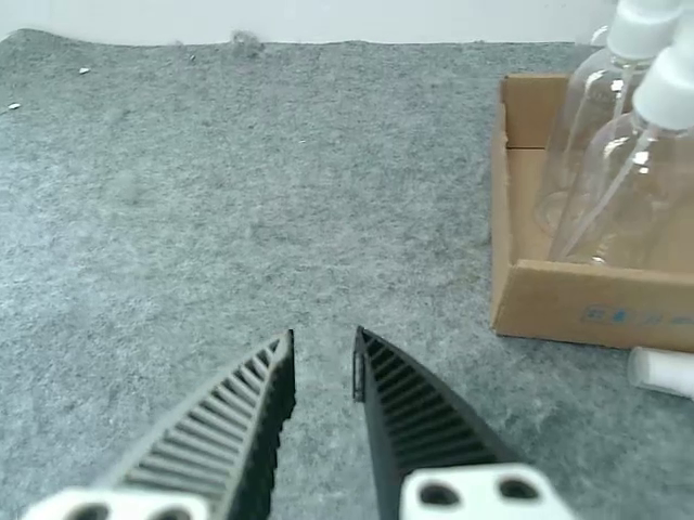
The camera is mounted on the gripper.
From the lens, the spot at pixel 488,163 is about 0.327m away.
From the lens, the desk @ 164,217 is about 0.325m away.
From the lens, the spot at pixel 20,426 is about 0.236m away.
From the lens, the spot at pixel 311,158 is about 0.350m away.
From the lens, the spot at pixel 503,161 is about 0.253m away.
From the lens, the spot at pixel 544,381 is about 0.224m away.
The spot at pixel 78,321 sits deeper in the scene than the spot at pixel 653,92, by 0.110m.
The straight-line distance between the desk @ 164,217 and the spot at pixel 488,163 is 0.219m.
